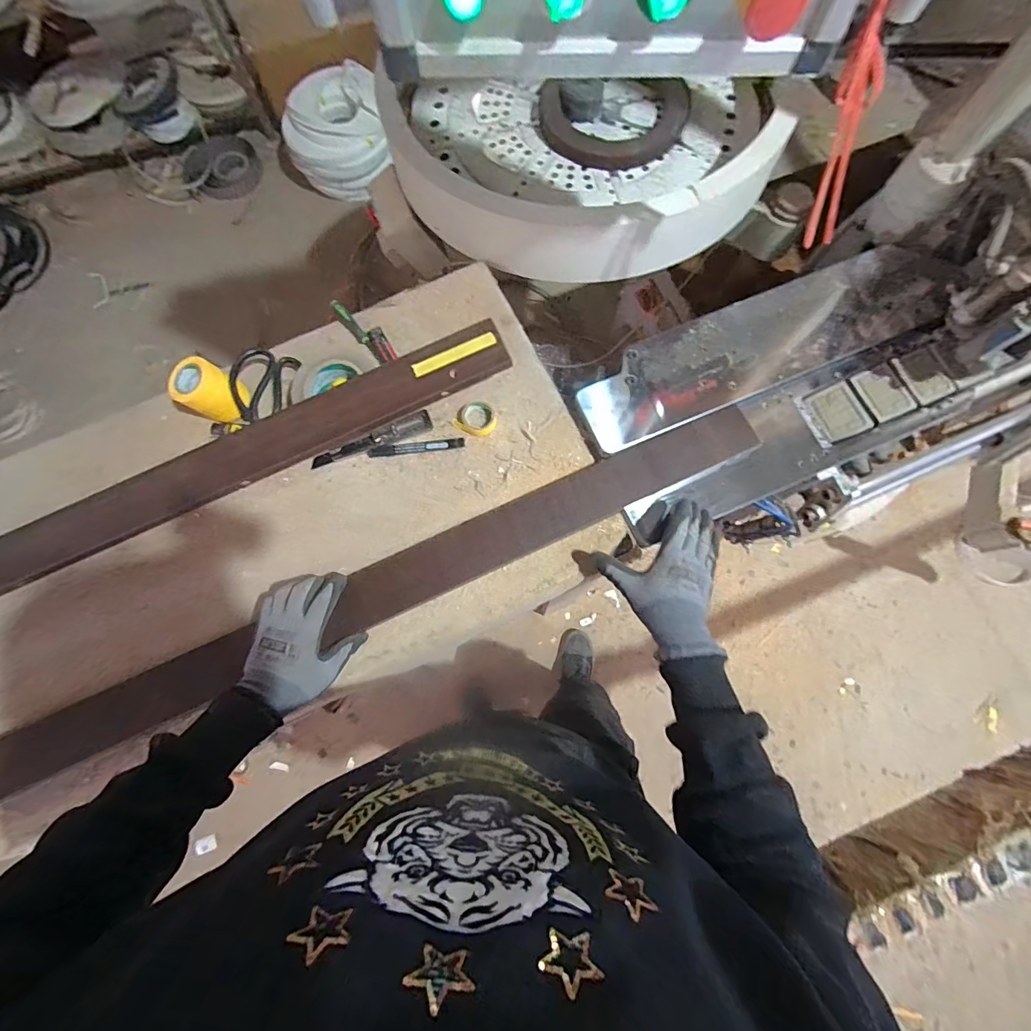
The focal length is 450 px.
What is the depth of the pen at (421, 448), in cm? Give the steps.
Opposite edges: (366, 453), (465, 443)
Actual size parallel to the image plane: about 13.8 cm
Size in pixels = sqrt((465 - 366)^2 + (453 - 443)^2) = 100 px
Distance = focal length * actual size / size in pixels = 450 * 13.8 / 100 = 62.1 cm
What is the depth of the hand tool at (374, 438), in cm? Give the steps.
Opposite edges: (311, 462), (430, 419)
Actual size parallel to the image plane: about 17.9 cm
Size in pixels = sqrt((430 - 311)^2 + (462 - 419)^2) = 127 px
Distance = focal length * actual size / size in pixels = 450 * 17.9 / 127 = 63.4 cm
